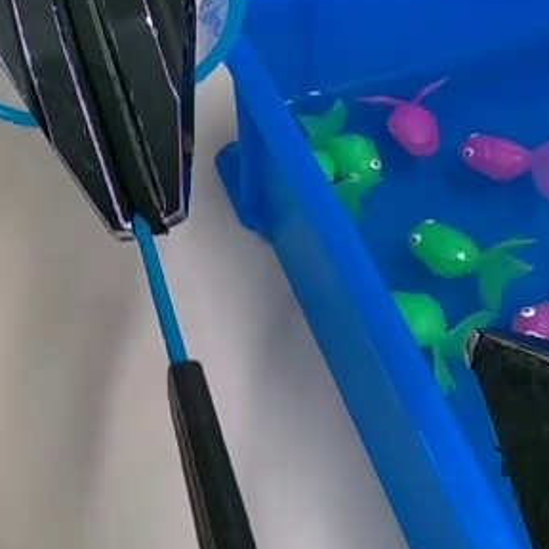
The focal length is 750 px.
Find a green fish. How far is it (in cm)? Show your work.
Position in the image: (447, 250)
Edges: (418, 255), (521, 276)
Size in the image = √((521 − 418)² + (276 − 255)²) = 105 px
Actual size ≈ 3.4 cm
Distance = focal length × actual size ÷ size in the image = 750 × 3.4 ÷ 105 = 24.3 cm
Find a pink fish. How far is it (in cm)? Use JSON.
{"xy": [498, 157], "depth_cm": 25.8}
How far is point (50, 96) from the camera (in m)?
0.115
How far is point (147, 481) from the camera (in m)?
0.240
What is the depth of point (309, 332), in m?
0.253
